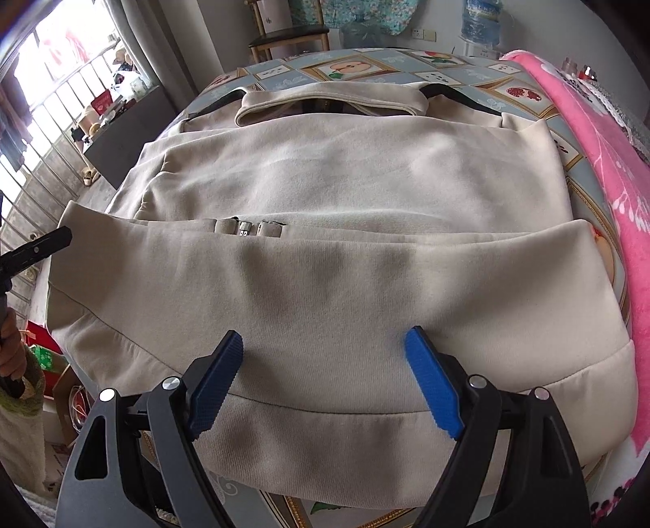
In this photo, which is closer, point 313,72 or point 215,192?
point 215,192

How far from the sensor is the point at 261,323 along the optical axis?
121 millimetres

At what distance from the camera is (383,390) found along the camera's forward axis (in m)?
0.10

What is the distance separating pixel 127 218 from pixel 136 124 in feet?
4.34

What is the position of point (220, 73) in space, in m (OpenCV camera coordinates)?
(-0.650, -1.248, 1.138)

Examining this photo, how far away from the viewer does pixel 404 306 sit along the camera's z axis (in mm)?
111

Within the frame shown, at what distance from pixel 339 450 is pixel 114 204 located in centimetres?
30.4

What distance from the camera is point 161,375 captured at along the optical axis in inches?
4.42

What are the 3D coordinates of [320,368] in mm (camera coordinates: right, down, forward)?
(-1, 46, 108)

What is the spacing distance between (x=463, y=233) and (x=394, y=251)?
40mm

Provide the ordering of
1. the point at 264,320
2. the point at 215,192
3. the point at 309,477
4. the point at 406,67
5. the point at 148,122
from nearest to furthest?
the point at 309,477
the point at 264,320
the point at 215,192
the point at 406,67
the point at 148,122

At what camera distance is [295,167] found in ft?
0.60

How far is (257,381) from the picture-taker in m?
0.11

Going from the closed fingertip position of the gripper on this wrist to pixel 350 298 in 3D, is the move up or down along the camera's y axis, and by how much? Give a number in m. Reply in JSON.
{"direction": "up", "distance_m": 0.023}

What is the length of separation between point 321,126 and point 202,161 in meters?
0.12

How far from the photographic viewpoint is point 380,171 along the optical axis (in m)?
0.17

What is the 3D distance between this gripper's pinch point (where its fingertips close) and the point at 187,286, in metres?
0.09

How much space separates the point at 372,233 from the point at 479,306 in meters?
0.07

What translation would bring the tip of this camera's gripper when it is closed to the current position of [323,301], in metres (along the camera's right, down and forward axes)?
(-0.001, -0.021, -0.010)

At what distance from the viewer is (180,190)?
184 mm

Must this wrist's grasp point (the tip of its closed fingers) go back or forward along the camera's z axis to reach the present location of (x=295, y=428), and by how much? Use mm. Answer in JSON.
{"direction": "back", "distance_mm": 33}

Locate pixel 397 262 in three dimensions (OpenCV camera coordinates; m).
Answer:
(0.036, -0.003, 0.118)

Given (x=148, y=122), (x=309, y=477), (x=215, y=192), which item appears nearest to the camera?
(x=309, y=477)

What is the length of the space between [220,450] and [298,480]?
0.129 feet

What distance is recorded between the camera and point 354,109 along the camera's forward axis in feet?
0.67
